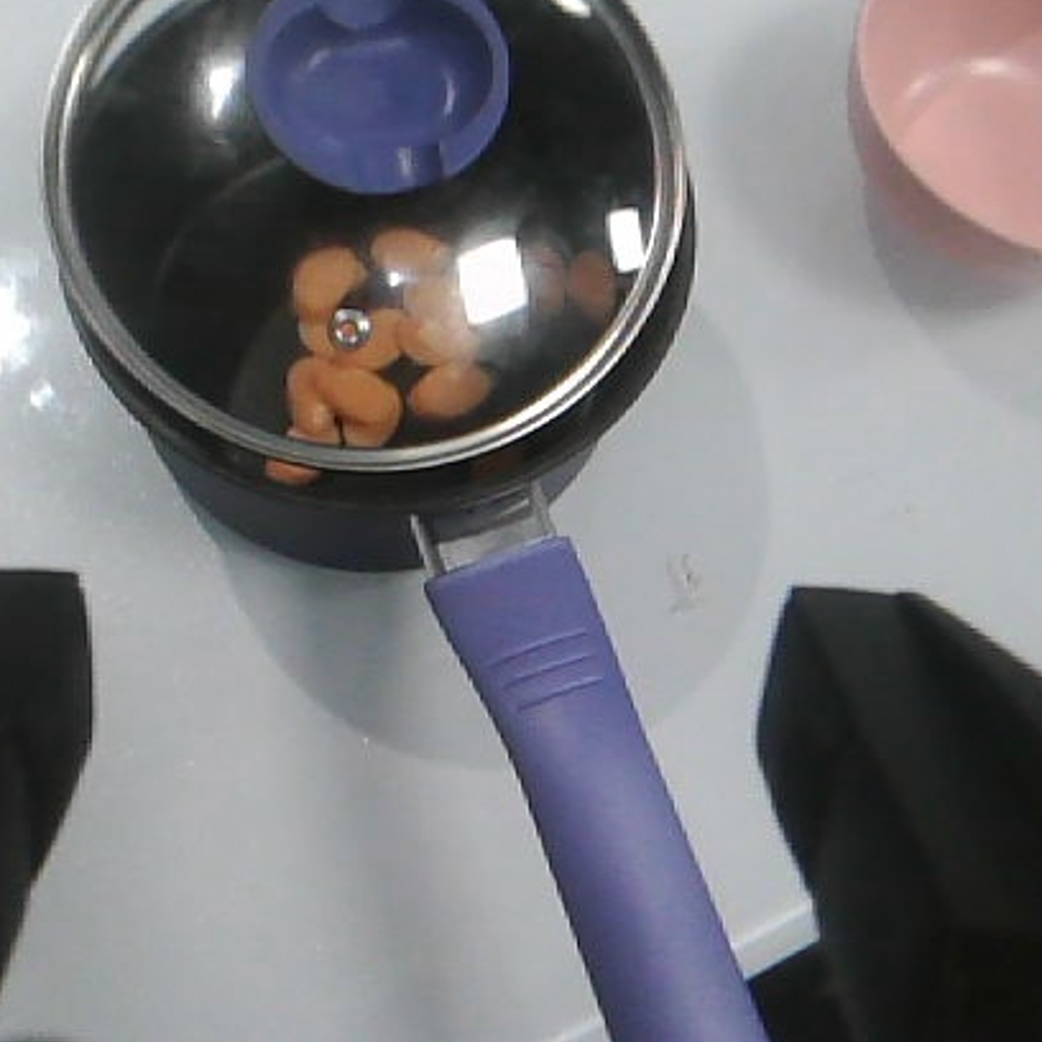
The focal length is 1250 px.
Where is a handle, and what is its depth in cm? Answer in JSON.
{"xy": [517, 611], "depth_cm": 29.3}
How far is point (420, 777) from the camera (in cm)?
36.6
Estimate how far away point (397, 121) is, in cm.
29.3
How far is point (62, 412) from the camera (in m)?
0.405
